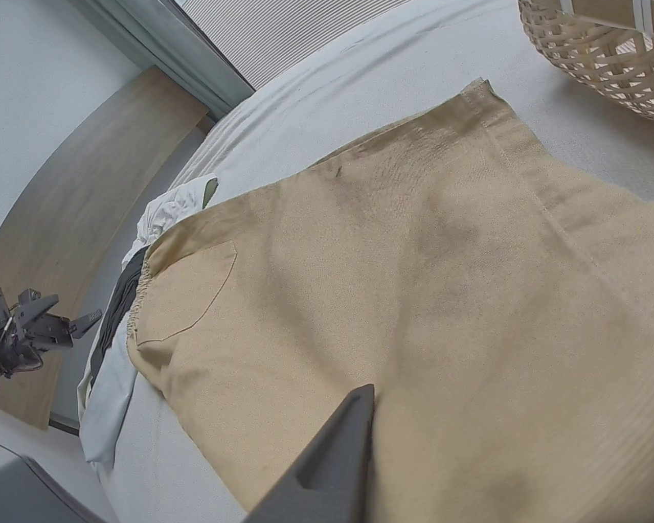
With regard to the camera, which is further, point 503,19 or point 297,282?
point 503,19

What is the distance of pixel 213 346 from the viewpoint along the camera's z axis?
201 millimetres

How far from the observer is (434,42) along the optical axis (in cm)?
27.3

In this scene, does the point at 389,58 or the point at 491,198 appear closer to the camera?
the point at 491,198

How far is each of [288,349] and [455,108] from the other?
0.682 ft

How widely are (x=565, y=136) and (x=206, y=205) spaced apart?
53.6 centimetres

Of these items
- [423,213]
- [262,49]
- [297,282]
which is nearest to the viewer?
[423,213]

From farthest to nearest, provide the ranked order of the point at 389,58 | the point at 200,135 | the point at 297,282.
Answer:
the point at 200,135
the point at 389,58
the point at 297,282

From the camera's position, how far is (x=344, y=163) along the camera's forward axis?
0.235m

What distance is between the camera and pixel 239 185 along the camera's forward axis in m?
0.421

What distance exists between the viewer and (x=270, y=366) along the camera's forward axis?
0.163m

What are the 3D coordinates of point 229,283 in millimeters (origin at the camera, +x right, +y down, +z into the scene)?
(-95, 21, 258)

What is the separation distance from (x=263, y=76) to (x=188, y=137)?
475mm

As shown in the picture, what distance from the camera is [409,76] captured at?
0.257m

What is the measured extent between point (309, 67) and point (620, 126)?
2.694ft

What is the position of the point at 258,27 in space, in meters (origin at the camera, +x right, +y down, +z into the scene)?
(-0.366, -1.039, 0.966)

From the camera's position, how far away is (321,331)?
6.04 inches

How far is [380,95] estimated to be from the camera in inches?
10.65

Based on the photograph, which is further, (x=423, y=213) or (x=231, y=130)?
(x=231, y=130)

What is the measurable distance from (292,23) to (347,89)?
0.985 metres

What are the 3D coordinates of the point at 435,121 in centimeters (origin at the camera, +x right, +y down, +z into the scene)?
(8.0, -10.9, 17.8)

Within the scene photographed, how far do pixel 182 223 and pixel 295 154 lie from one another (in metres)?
0.174

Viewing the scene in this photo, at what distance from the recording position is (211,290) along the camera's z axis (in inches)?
10.38
